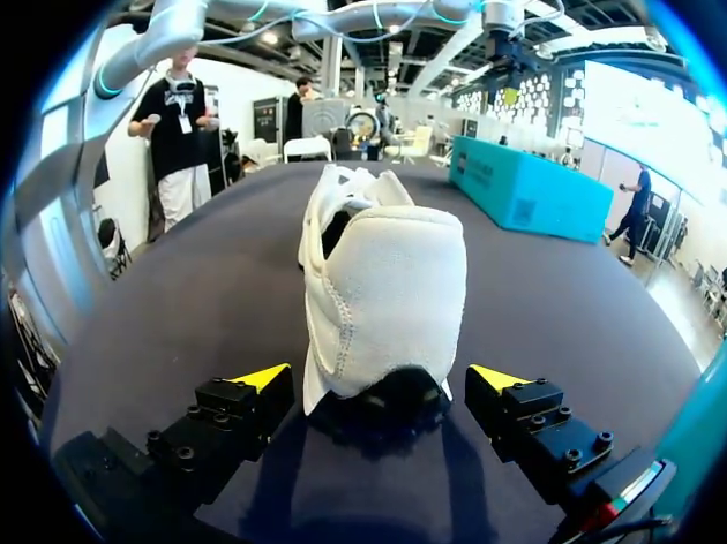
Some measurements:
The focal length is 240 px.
From the lens, the surface at (300, 131) is about 3.02 meters away.
The distance from the camera to the surface at (244, 331) is 0.18 meters.
Measured in 3D, the distance from the surface at (507, 135) to the surface at (429, 471) is 7.12 meters.
Depth-wise, of the surface at (515, 153) and the surface at (429, 123), the nearer is the surface at (515, 153).
